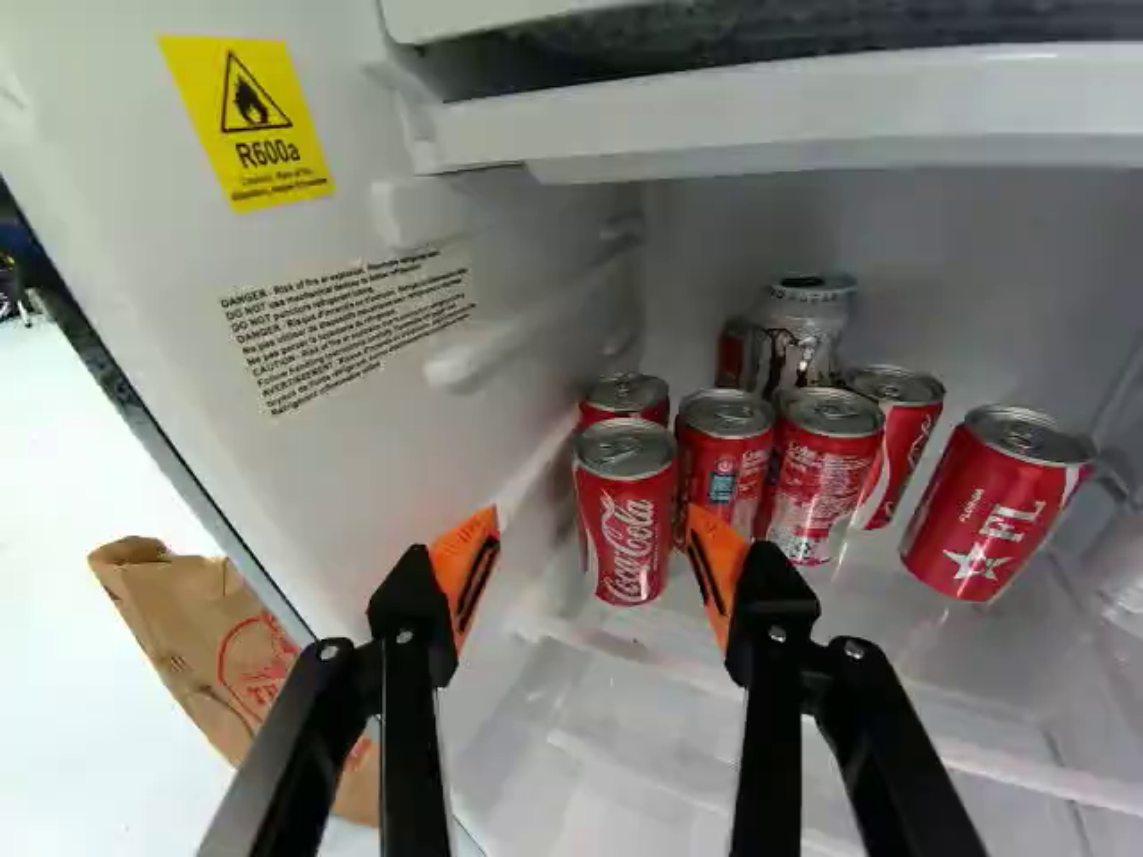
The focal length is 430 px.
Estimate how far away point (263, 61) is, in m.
0.095
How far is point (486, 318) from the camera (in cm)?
19.0
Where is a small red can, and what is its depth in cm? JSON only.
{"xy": [911, 397], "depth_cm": 24.9}
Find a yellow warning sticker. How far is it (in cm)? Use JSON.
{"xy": [240, 88], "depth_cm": 9.2}
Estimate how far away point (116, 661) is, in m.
0.643
